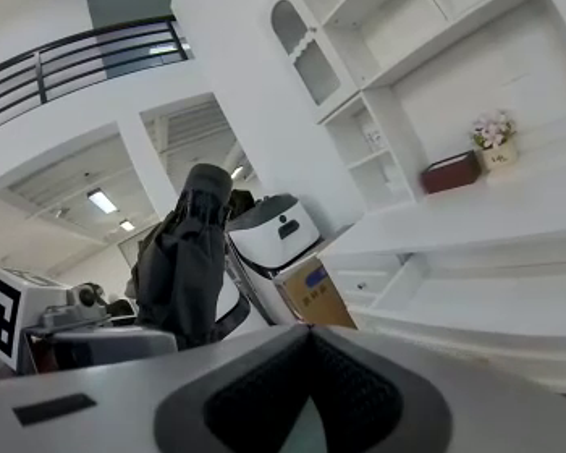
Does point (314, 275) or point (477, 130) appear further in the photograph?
point (314, 275)

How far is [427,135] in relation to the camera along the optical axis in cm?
92.8

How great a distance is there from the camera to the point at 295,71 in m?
1.027

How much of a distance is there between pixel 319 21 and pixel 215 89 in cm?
178.3

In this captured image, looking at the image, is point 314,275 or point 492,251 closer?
point 492,251

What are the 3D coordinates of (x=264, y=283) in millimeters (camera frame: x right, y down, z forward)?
(-125, 377, 1604)

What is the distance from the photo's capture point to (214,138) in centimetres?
368.4

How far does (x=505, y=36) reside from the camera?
48.6cm

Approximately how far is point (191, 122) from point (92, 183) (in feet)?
5.566

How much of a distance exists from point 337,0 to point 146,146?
1915 mm

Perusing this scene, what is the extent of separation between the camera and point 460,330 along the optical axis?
1.018 feet

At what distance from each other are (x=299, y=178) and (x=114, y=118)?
1.785 metres

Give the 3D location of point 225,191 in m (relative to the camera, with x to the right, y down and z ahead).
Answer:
(-0.054, -0.032, 0.226)

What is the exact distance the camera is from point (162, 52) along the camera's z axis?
233.3cm

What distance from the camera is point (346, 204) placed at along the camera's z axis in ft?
5.225

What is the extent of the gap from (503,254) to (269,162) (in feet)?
6.208

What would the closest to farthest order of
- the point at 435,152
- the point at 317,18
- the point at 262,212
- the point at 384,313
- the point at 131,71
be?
the point at 384,313 < the point at 317,18 < the point at 435,152 < the point at 262,212 < the point at 131,71

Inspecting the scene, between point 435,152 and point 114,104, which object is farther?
point 114,104

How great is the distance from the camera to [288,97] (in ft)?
4.989

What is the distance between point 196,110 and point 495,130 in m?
2.958

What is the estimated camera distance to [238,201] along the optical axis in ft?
5.803

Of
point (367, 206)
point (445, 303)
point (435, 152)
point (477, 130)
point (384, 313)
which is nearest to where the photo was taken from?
point (384, 313)

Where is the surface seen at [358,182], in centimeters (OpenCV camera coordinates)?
(35.9, -21.2, 112.0)
